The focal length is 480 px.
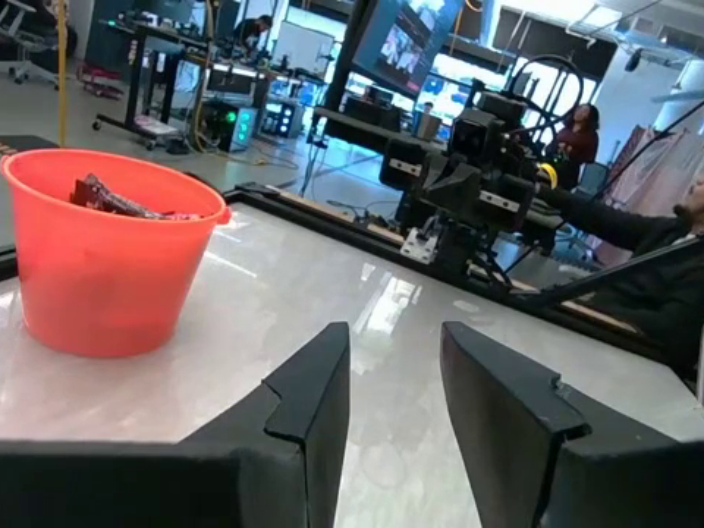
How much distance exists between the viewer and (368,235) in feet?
2.687

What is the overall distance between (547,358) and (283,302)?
1.157ft

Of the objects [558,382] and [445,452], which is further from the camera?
[445,452]

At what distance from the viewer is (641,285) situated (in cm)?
80.2

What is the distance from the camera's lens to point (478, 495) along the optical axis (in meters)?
0.085

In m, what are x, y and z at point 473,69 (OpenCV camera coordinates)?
(1.251, -2.010, 4.920)

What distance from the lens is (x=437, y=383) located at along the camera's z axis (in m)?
0.487

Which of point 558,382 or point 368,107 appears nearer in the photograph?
point 558,382

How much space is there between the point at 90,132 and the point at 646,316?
3.982 meters

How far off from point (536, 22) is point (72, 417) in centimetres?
602.4

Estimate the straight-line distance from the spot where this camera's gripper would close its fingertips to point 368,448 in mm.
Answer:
285

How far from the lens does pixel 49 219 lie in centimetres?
28.5

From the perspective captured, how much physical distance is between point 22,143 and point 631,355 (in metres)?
3.610

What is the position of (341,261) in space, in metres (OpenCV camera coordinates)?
(-0.017, -0.003, 0.716)

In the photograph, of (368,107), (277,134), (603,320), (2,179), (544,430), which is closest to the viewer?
(544,430)

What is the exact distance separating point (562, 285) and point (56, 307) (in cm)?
68.6

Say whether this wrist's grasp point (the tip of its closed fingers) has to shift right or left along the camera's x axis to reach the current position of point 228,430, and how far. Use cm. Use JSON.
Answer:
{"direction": "left", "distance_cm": 2.6}

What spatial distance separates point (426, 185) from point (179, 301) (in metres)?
0.324

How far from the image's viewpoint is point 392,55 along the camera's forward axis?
4.526 feet

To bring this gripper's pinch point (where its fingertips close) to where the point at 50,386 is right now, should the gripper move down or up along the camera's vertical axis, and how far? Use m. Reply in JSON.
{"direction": "down", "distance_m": 0.063}

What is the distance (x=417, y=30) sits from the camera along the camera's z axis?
4.789ft

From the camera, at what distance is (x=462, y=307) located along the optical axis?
0.701 metres

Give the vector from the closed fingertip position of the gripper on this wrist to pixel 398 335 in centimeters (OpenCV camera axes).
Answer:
(4.4, 6.4, 45.0)

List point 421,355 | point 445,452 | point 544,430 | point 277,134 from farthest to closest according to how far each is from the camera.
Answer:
point 277,134
point 421,355
point 445,452
point 544,430

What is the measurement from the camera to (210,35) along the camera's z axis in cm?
402.7

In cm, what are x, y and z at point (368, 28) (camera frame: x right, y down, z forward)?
(4.3, -59.9, 121.1)

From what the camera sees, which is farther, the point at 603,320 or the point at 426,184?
the point at 603,320
